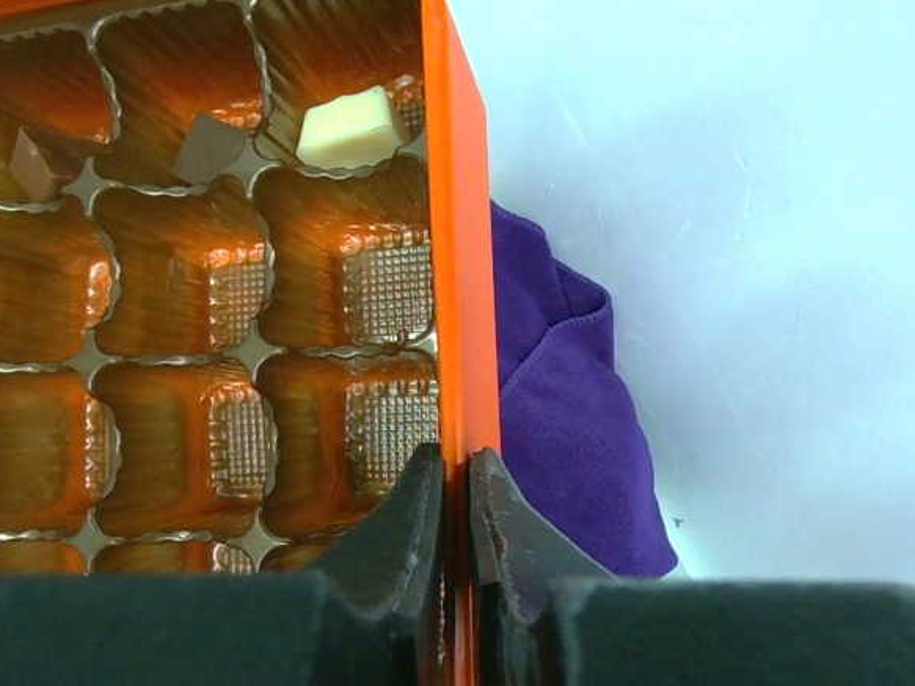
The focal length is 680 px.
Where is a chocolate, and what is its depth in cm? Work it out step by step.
Position in the image: (51, 153)
Endpoints: (47, 201), (63, 134)
Size in pixels = sqrt((63 - 47)^2 + (201 - 134)^2) = 69 px
True size: about 1.9 cm
Depth = focal length * true size / size in pixels = 680 * 1.9 / 69 = 18.7 cm
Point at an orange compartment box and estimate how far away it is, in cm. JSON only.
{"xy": [134, 371], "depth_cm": 18.1}
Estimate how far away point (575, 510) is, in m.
0.327
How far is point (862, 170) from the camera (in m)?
0.280
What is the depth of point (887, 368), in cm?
31.0
